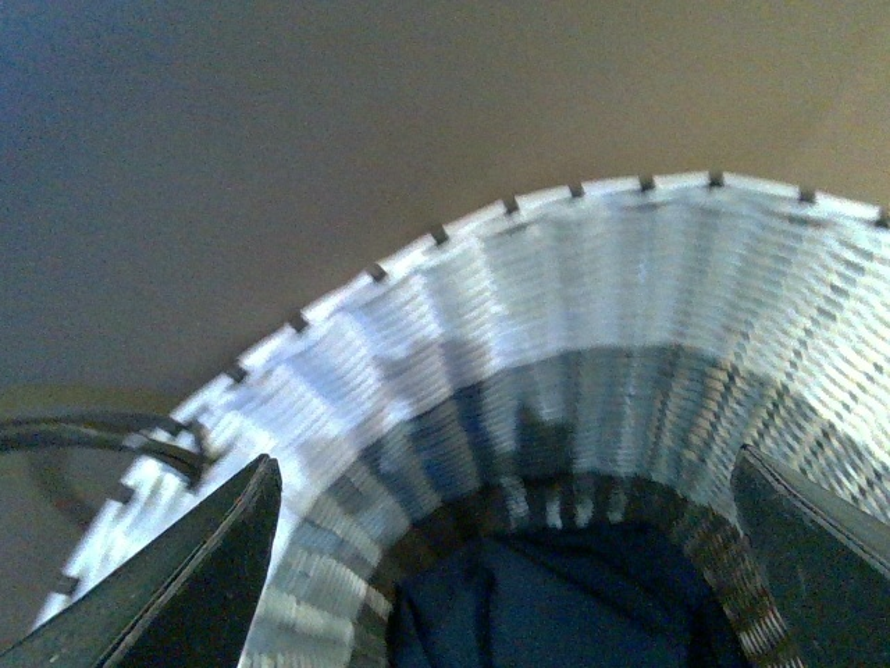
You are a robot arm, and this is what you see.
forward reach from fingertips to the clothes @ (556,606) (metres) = 0.200
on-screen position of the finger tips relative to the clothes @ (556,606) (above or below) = above
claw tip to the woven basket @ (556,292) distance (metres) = 0.226
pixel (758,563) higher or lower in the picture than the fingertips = lower
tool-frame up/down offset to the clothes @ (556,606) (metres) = 0.335 down
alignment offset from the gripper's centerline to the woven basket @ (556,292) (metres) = 0.054 right / 0.064 down
